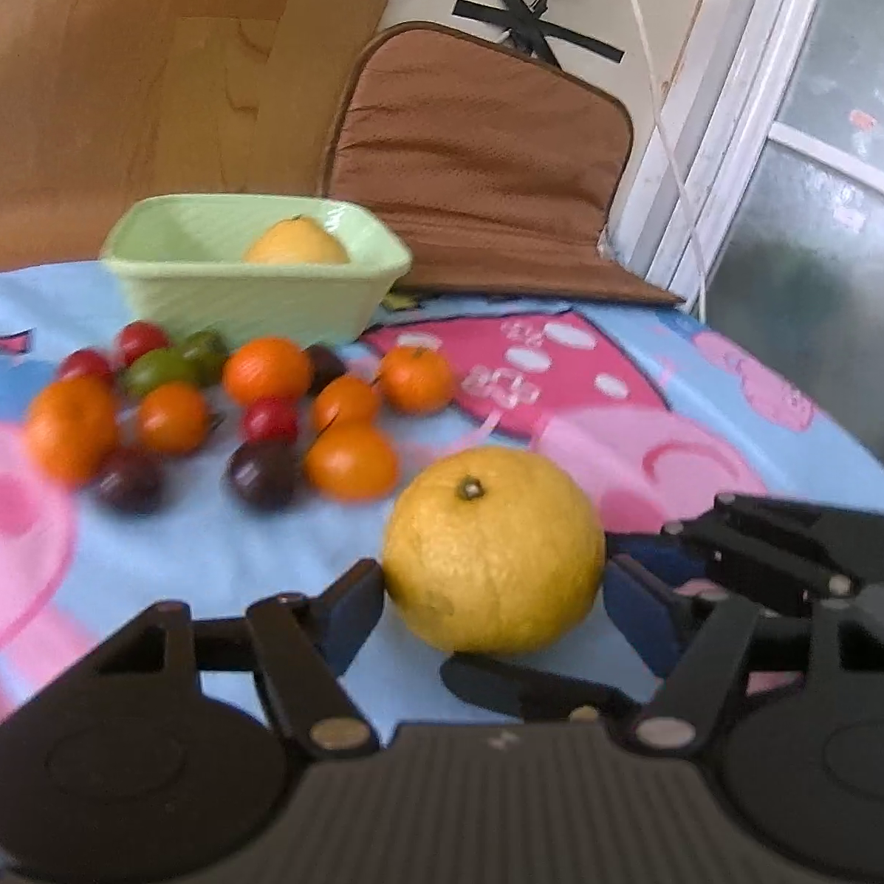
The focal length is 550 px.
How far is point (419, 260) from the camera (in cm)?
43.7
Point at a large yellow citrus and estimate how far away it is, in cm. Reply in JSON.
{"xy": [493, 551], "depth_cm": 13.6}
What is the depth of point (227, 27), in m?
0.299
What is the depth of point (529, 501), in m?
0.144
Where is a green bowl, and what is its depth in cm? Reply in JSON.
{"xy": [246, 303], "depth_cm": 24.9}
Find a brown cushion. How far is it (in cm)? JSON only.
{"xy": [490, 170], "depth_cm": 52.2}
